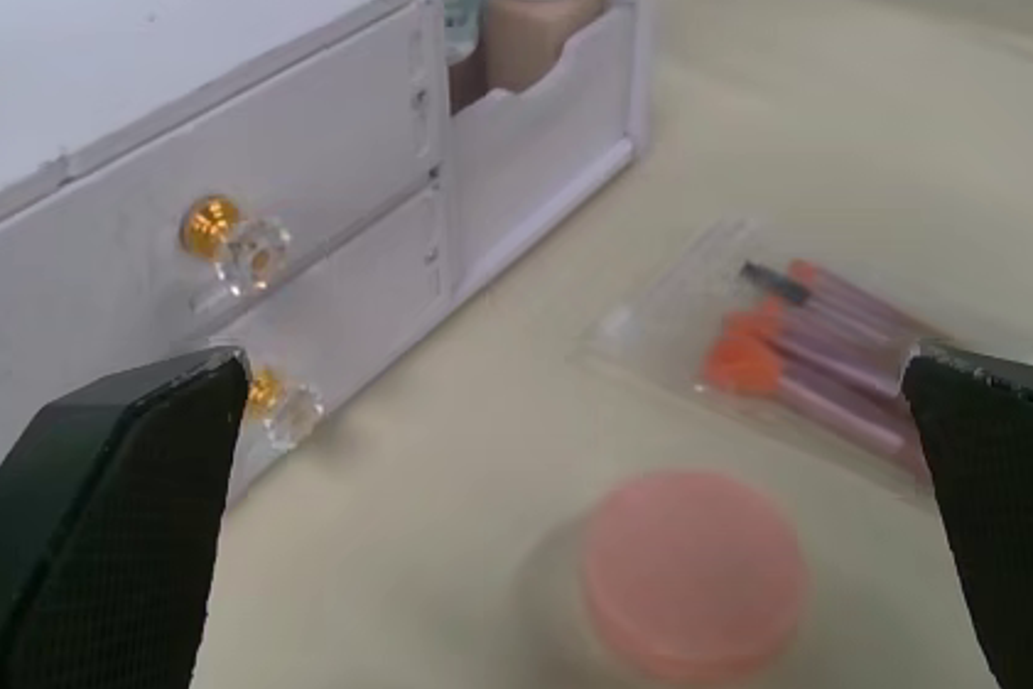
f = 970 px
Does the pink sponge measure narrower than 2 cm?
1. No 2. Yes
1
If the robot picked up the pink sponge, which way would it have to carry it in the image to reach the beige bottle, down or up?
1. down 2. up
2
